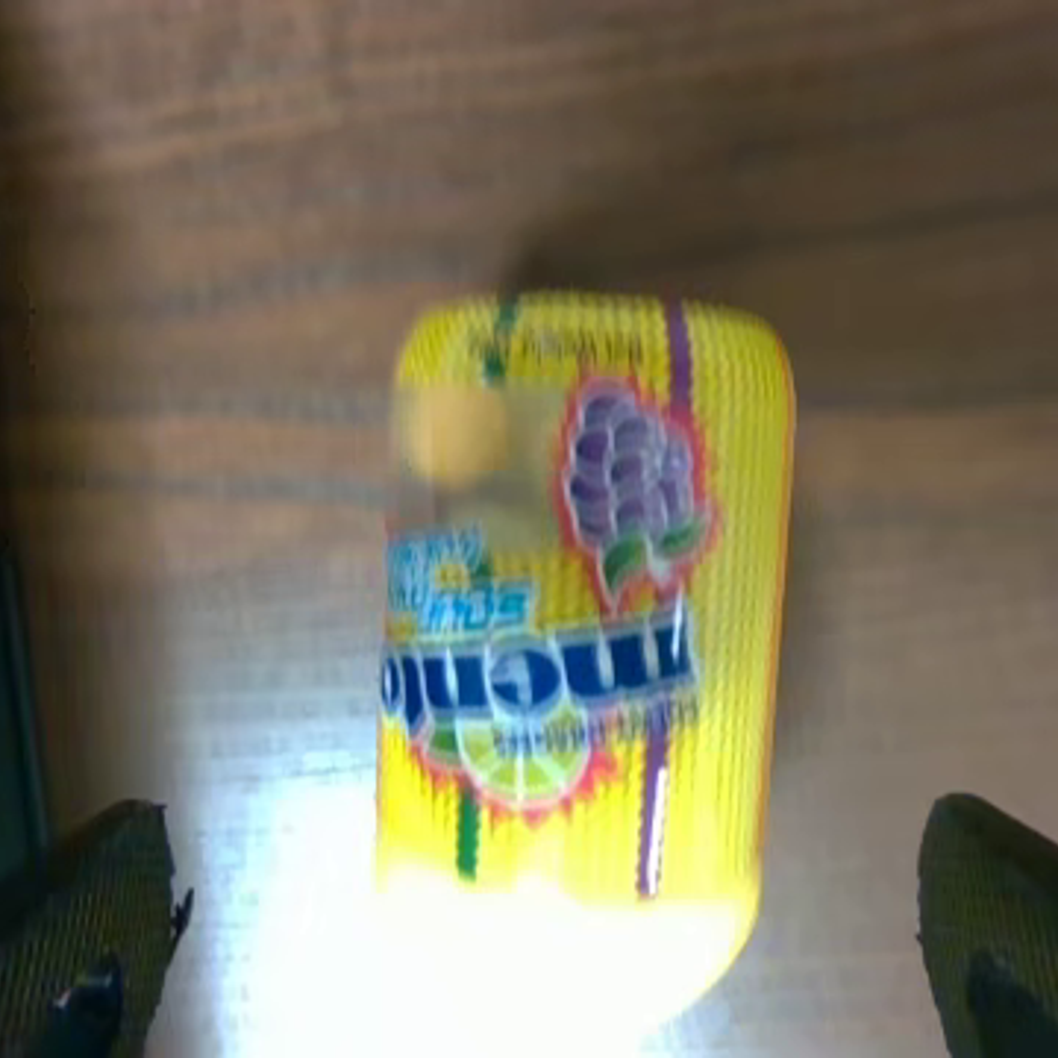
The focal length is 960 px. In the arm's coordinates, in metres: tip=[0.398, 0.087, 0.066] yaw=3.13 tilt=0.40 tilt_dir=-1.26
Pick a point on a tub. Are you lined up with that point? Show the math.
Tub: at (571, 956)
Where the gripper would land: (553, 806)
Gap right in the image ≈ 0.002 m
Gap up in the image ≈ -0.020 m
Image right, in the arm's axes = (cos(yaw), sin(yaw)) = (cos(3.13), sin(3.13)) = (-1.000, 0.012)
Image up, in the arm's axes = (-sin(yaw), cos(yaw)) = (-0.012, -1.000)
Move = gap right × image right + gap up × image up = 0.002 × (-1.000, 0.012) + (-0.020) × (-0.012, -1.000) = (-0.002, 0.020) m
Goal = tip + move = (0.398, 0.087) + (-0.002, 0.020) = (0.396, 0.107) m
Distance to move = √((-0.002)² + 0.020²) = 0.02010 m
Lined up (within 0.02 m)? 0.02010 ≥ 0.02, so no
